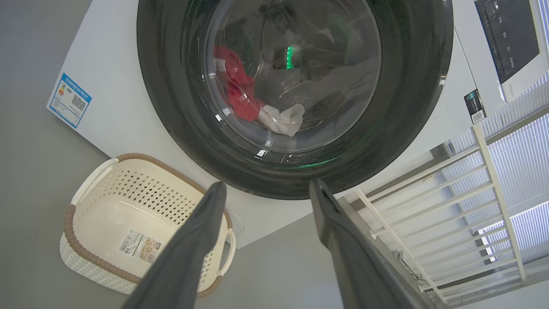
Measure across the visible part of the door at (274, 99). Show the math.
Physical size ≈ 44.5 cm
Edge pixels: (151, 99), (437, 99)
Size in the image = 437 - 151 = 286 px
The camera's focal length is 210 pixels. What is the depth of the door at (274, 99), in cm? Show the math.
Distance = focal length × physical size / size in the image = 210 × 44.5 / 286 = 32.7 cm
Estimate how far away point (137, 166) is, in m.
0.411
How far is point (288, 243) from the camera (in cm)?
83.5
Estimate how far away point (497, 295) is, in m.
1.405
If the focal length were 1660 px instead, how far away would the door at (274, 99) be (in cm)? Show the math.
Distance = focal length × physical size / size in the image = 1660 × 44.5 / 286 = 258.3 cm
